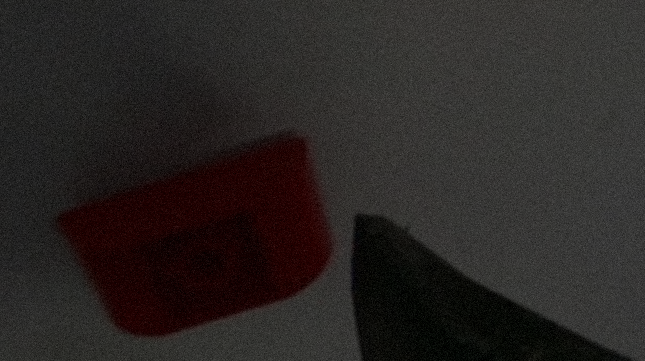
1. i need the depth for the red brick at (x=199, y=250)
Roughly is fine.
roughly 20 cm
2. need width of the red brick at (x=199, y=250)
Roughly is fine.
roughly 4 cm
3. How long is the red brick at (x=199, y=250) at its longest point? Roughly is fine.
roughly 6 cm
